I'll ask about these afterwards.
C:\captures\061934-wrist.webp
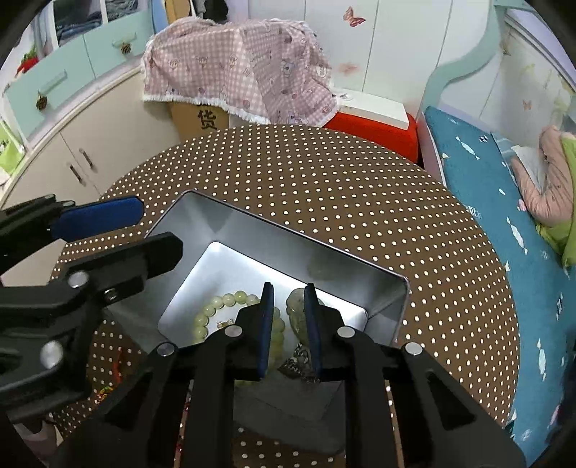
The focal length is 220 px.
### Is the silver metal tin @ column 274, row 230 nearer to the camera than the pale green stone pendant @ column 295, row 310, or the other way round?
the silver metal tin

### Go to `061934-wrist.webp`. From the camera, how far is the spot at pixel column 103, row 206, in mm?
approx. 89 mm

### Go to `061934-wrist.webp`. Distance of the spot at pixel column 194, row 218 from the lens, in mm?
approx. 148 mm

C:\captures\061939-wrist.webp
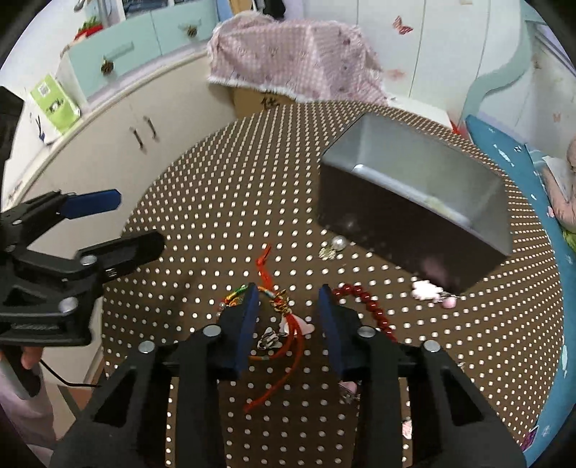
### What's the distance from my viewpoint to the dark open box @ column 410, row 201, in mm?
approx. 109 mm

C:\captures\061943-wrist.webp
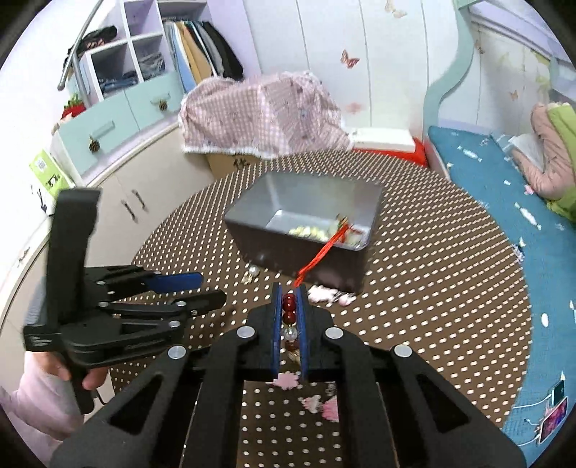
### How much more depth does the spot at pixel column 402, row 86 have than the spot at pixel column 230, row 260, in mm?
approx. 780 mm

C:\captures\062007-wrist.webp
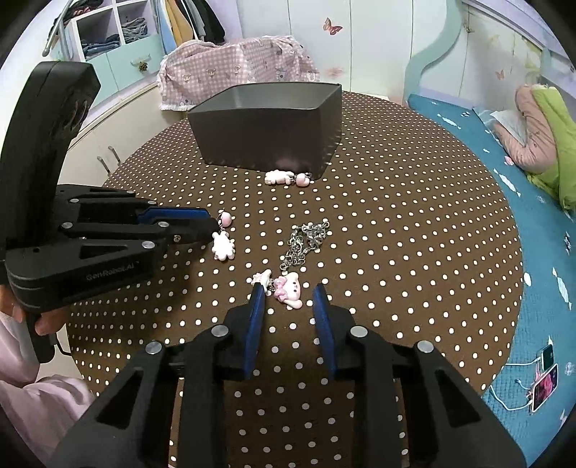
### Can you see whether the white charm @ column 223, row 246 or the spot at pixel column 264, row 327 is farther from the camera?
the white charm @ column 223, row 246

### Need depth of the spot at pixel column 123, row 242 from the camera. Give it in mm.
approx. 84 mm

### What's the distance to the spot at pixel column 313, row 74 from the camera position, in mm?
approx. 1054 mm

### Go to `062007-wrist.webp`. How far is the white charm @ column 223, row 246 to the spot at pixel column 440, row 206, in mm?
approx. 183 mm

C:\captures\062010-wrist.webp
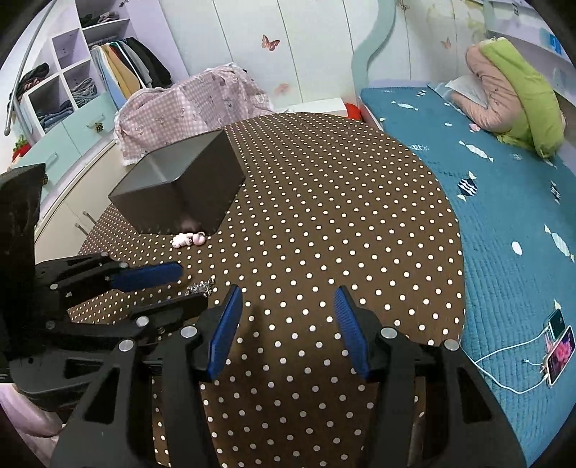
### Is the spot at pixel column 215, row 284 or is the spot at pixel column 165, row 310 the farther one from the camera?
the spot at pixel column 215, row 284

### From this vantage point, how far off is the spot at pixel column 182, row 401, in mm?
approx. 42 mm

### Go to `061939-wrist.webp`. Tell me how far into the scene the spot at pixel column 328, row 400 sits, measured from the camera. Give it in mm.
approx. 110 mm

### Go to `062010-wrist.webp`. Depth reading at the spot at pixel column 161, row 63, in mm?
approx. 957 mm

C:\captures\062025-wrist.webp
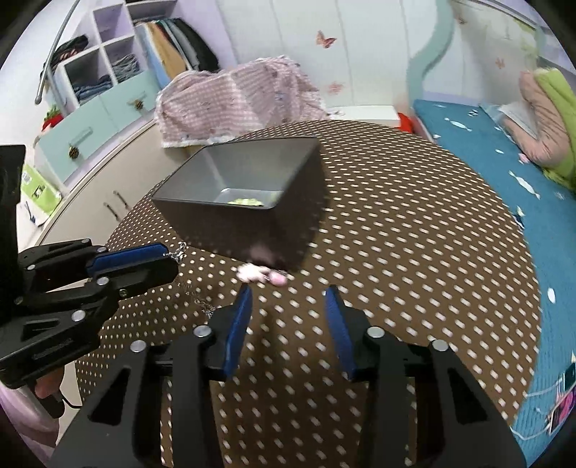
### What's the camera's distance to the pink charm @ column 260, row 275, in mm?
approx. 168 mm

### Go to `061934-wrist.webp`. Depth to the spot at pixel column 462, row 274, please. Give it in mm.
approx. 166 mm

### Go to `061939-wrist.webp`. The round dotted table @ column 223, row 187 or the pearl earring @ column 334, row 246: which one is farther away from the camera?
the round dotted table

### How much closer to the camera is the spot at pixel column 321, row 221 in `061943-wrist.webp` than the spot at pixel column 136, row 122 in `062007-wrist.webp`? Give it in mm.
458 mm

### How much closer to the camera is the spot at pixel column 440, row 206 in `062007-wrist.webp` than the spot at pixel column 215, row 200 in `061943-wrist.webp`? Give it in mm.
213 mm

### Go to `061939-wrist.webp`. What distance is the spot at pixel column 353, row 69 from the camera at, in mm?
approx. 861 mm

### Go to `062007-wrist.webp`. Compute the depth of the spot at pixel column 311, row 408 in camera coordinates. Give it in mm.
approx. 88 mm

